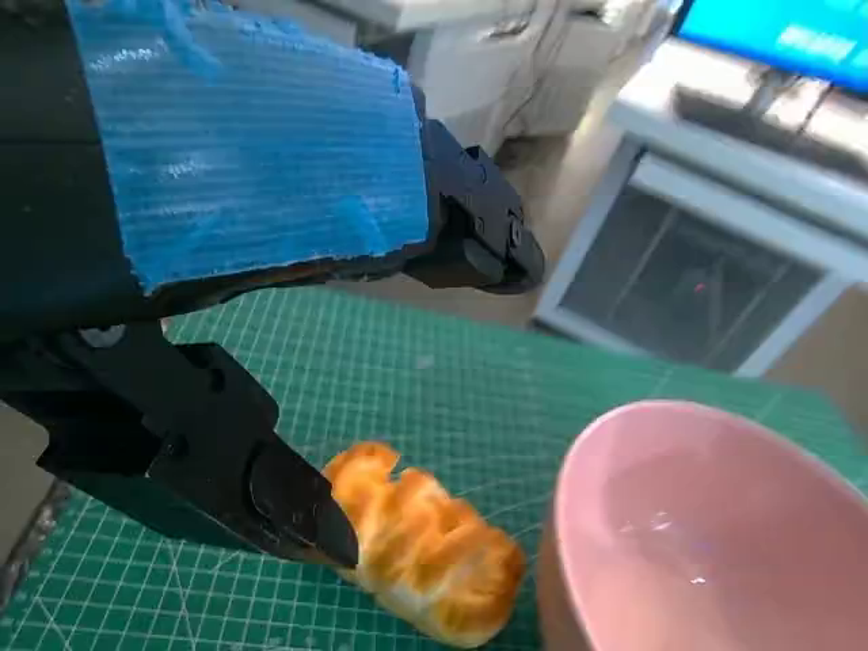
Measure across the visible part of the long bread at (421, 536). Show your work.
Actual span ≈ 6.2 cm
Edges: (375, 600), (452, 495)
Apparent span = √((452 - 375)² + (600 - 495)²) = 130 px
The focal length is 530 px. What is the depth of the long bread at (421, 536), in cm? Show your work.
Distance = focal length × actual span / apparent span = 530 × 6.2 / 130 = 25.3 cm
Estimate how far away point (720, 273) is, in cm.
124.9
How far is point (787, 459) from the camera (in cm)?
28.1
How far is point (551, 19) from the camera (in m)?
1.812
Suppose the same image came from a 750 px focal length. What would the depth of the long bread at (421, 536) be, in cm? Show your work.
Distance = focal length × actual span / apparent span = 750 × 6.2 / 130 = 35.8 cm
